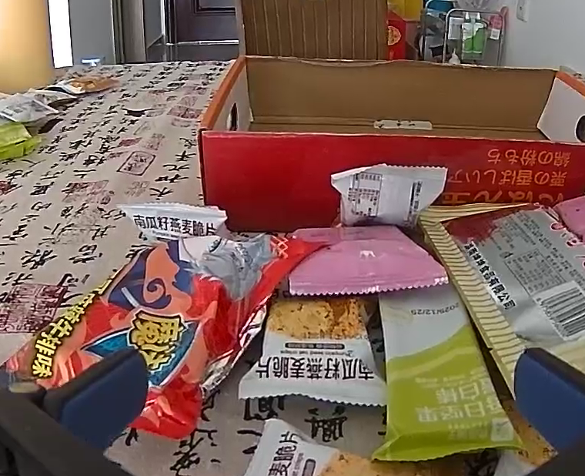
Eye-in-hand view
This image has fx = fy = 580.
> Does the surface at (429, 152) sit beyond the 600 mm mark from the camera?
No.
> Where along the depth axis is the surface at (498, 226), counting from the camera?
30.9 cm.
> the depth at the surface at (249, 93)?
54.8 cm.
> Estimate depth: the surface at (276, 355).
23.9 cm.
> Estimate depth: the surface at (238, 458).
21.7 cm.
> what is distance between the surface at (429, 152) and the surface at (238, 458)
21.4 cm.
